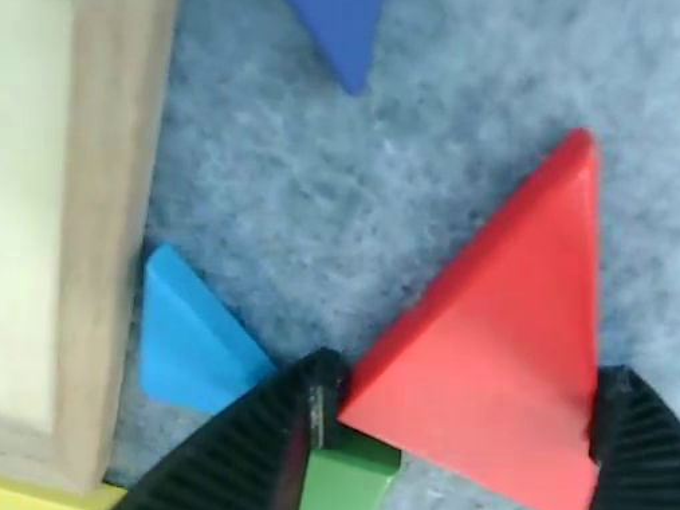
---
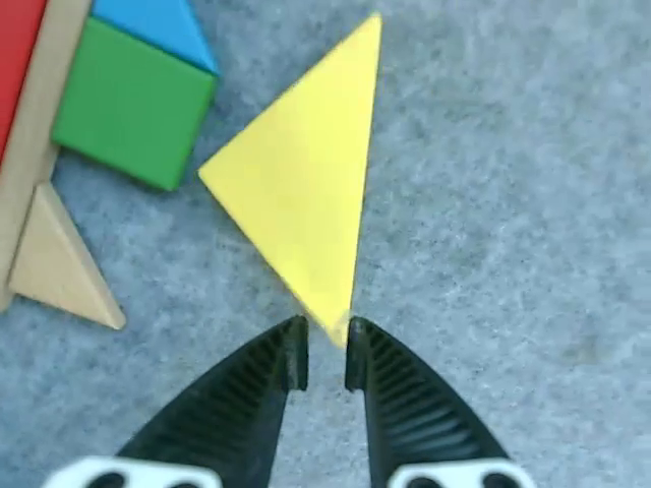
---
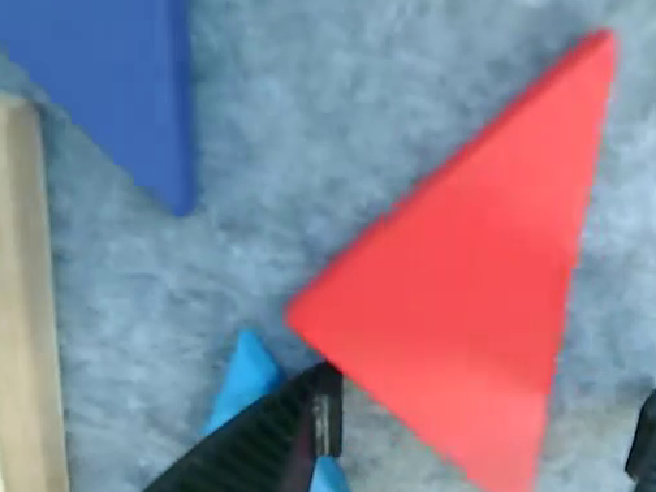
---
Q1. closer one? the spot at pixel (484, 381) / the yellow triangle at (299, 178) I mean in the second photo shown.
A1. yellow triangle at (299, 178)

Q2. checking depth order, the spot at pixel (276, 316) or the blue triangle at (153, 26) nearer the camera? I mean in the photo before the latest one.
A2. blue triangle at (153, 26)

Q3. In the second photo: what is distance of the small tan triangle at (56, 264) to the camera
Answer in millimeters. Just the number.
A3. 137

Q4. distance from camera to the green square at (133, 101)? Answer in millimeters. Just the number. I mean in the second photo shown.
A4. 127

